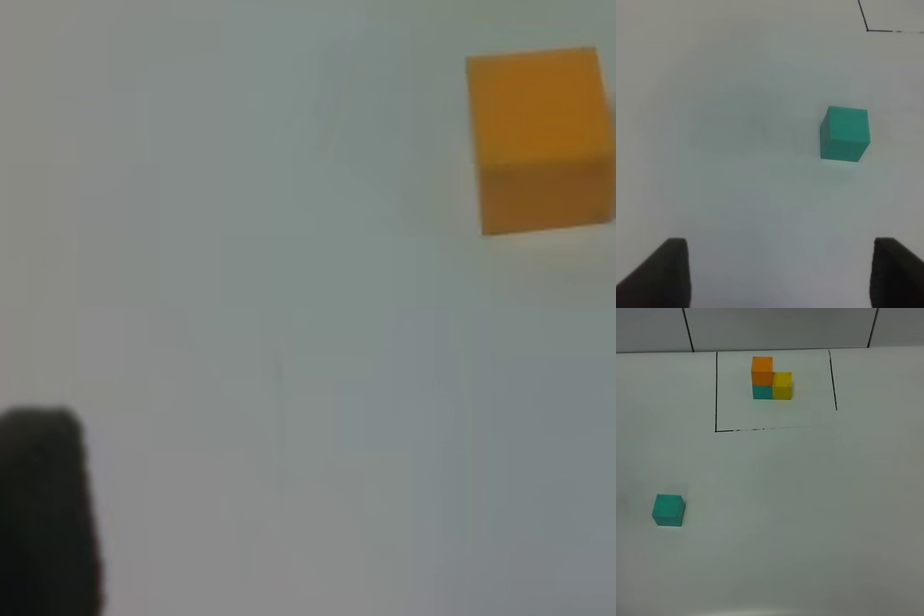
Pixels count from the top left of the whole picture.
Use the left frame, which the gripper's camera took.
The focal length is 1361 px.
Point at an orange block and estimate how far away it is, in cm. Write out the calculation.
Pixel: (541, 142)
Opposite edges: (536, 53), (552, 229)
Size in pixels = √((552 − 536)² + (229 − 53)²) = 177 px
True size ≈ 5.4 cm
Depth = focal length × true size ÷ size in pixels = 1361 × 5.4 ÷ 177 = 41.5 cm
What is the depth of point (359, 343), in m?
0.392
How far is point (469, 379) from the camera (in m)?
0.385
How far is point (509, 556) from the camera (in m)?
0.354
